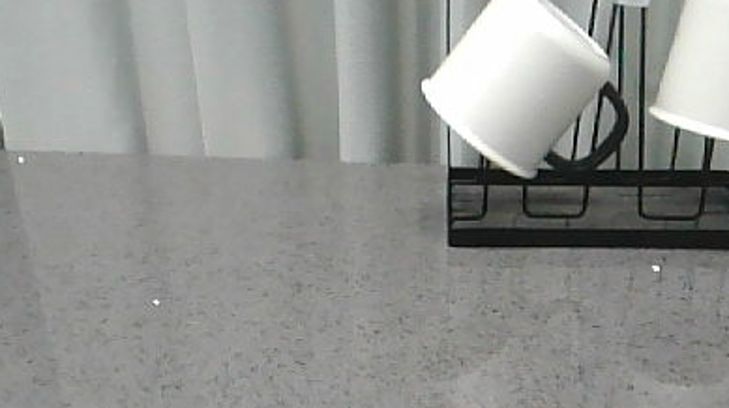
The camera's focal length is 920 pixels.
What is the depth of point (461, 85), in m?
0.559
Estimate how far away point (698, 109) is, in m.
0.561
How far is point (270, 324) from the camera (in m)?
0.525
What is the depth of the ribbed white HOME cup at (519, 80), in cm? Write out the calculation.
True size ≈ 8.4 cm
Endpoints: (465, 36), (571, 122)
Size in pixels = sqrt((571 - 465)^2 + (122 - 36)^2) = 136 px
Depth = focal length * true size / size in pixels = 920 * 8.4 / 136 = 56.8 cm
